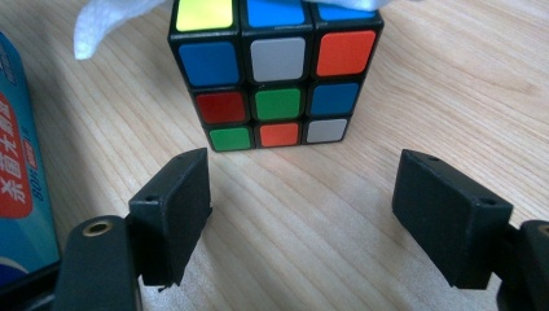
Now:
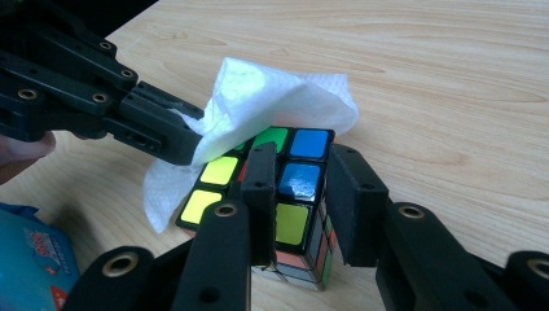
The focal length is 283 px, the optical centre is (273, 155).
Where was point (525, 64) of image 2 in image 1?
out of view
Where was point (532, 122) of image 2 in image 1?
out of view
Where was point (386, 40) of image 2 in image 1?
out of view
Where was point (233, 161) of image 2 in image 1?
out of view
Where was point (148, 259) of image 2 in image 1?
on the gripper
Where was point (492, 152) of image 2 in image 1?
out of view
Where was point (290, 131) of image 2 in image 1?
out of view
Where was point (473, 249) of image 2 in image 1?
[521, 179]
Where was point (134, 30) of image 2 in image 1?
out of view
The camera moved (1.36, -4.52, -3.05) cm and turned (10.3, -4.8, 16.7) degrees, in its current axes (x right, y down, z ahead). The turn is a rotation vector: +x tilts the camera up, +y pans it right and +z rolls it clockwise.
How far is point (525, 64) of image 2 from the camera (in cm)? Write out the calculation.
Same point in image 1: out of view, so can't triangulate
Depth ≈ 18.8 cm
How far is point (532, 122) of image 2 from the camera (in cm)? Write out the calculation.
Same point in image 1: out of view, so can't triangulate
Depth ≈ 16.1 cm
